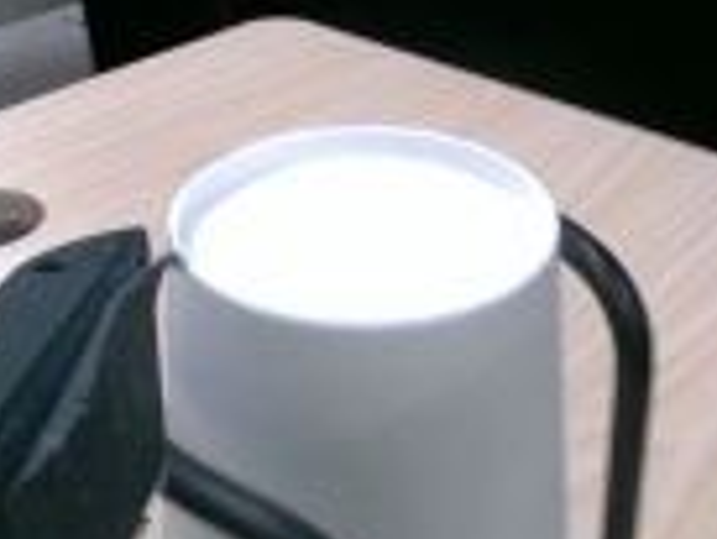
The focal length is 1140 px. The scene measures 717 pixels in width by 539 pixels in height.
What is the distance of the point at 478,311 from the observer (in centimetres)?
14.8

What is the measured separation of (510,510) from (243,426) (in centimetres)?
4.2

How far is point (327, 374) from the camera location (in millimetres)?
148

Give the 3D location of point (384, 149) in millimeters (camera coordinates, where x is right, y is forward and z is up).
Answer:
(4, 186, 20)

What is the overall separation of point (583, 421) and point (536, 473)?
190 millimetres

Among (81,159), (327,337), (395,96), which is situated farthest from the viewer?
(395,96)

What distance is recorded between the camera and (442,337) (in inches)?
5.79

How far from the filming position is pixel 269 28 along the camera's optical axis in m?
0.64

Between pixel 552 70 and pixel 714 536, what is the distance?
3.233ft

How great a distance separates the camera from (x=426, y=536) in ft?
0.52

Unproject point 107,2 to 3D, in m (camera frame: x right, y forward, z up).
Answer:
(-0.326, 1.487, 0.349)

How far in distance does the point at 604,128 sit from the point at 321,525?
406 millimetres

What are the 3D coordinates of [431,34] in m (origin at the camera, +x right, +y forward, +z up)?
(0.089, 1.350, 0.282)

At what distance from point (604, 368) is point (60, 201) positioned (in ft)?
0.77

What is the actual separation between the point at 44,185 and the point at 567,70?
2.800ft

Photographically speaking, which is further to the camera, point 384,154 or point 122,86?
point 122,86

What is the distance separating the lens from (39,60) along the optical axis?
6.015 feet

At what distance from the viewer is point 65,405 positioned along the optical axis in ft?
0.26

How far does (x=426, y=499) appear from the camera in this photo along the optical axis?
157 millimetres

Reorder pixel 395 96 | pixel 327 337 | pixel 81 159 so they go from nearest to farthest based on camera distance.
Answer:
pixel 327 337, pixel 81 159, pixel 395 96

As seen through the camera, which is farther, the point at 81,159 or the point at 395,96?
the point at 395,96

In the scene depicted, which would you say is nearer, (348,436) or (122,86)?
(348,436)

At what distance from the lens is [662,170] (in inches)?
19.56
